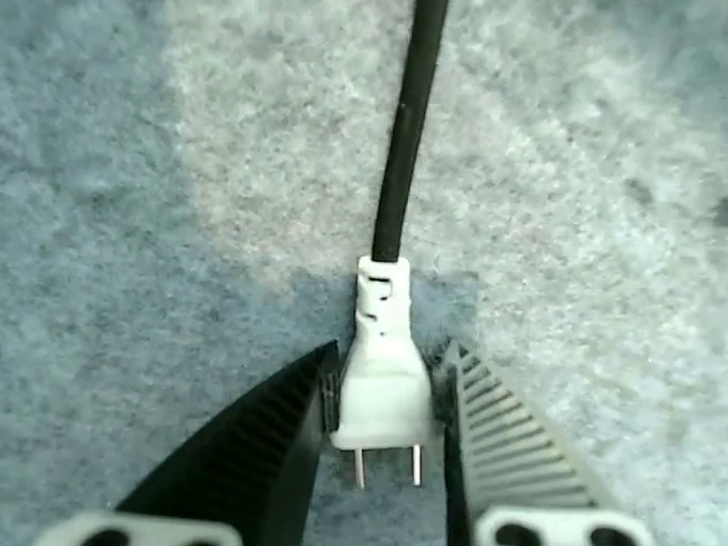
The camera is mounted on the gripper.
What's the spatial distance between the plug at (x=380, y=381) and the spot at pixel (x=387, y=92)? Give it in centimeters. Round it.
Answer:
6
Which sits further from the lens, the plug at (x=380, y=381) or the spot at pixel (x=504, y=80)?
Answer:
plug at (x=380, y=381)
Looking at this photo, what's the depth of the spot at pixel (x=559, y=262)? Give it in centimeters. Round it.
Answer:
10
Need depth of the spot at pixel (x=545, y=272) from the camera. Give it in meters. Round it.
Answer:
0.10
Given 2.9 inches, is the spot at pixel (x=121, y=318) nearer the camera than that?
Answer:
No.
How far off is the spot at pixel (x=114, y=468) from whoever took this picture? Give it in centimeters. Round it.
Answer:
13
